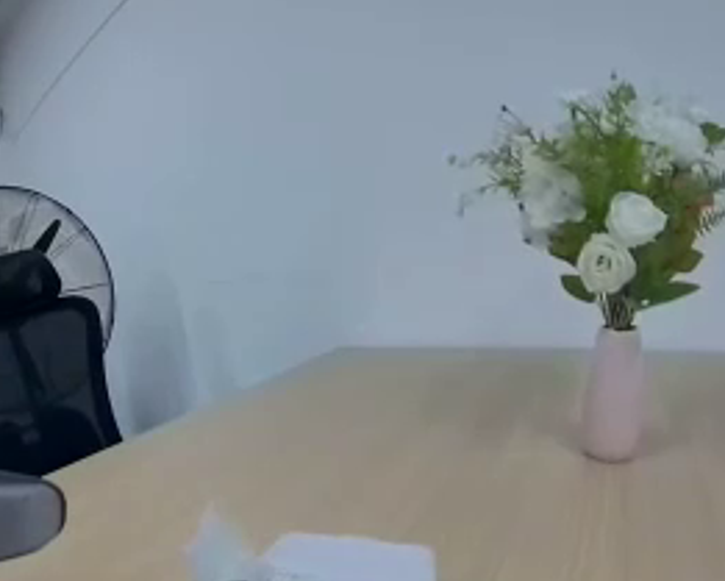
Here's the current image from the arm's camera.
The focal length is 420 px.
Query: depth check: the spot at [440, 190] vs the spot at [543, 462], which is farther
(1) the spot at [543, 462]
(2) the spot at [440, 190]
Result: (2) the spot at [440, 190]
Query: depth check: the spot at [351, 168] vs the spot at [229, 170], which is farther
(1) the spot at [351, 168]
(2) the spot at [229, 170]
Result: (2) the spot at [229, 170]
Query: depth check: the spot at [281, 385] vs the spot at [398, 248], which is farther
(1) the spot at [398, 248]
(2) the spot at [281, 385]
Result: (1) the spot at [398, 248]
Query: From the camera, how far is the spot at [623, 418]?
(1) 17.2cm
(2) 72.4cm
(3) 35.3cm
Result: (3) 35.3cm
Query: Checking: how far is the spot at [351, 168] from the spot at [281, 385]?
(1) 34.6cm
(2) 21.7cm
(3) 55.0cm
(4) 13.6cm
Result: (3) 55.0cm
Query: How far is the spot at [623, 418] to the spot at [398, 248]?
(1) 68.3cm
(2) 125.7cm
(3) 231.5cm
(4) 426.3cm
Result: (1) 68.3cm
